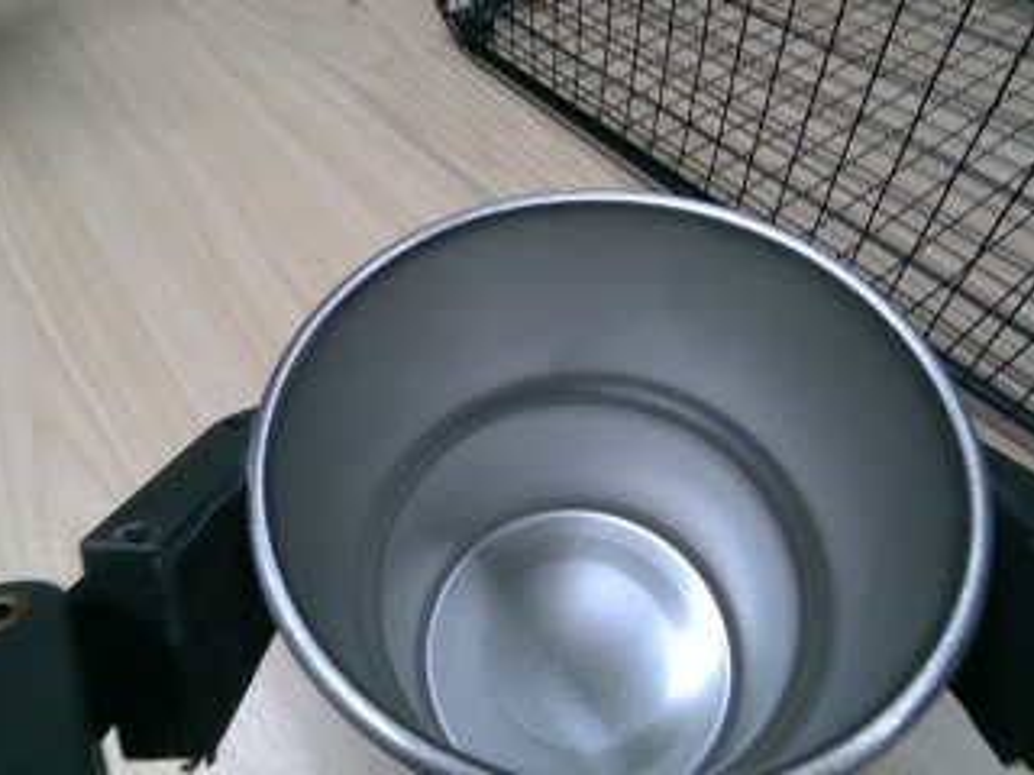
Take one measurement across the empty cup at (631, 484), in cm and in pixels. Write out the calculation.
Real size ≈ 6.7 cm
Edge pixels: (253, 484), (987, 484)
Size in pixels = 987 − 253 = 734 px
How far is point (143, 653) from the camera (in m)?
0.061
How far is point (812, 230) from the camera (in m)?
0.224
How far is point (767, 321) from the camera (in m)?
0.088
